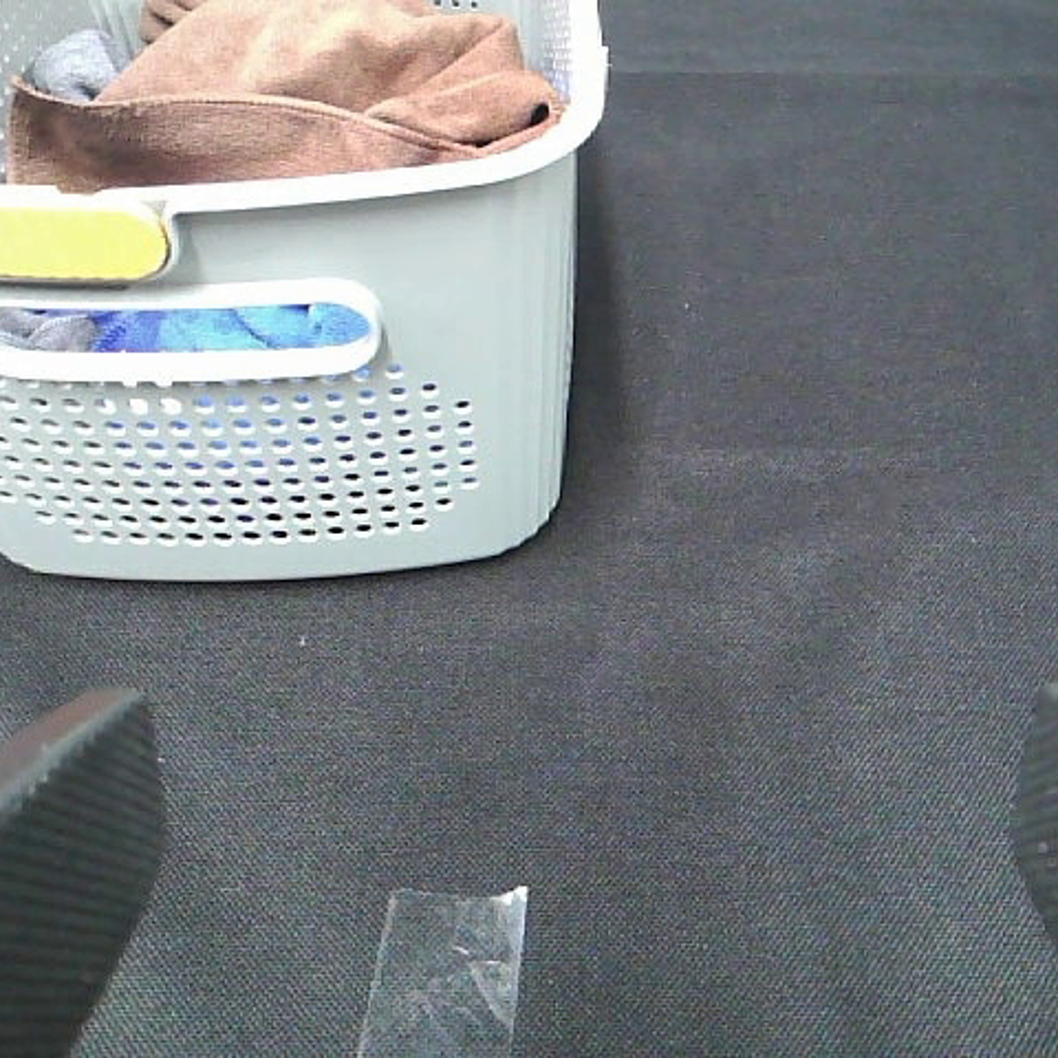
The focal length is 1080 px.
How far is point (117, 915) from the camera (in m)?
0.110
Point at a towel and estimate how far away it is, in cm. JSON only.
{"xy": [261, 89], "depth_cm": 47.5}
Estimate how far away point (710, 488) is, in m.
0.470
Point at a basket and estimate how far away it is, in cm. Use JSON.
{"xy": [400, 450], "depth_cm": 37.2}
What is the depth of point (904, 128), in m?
0.658
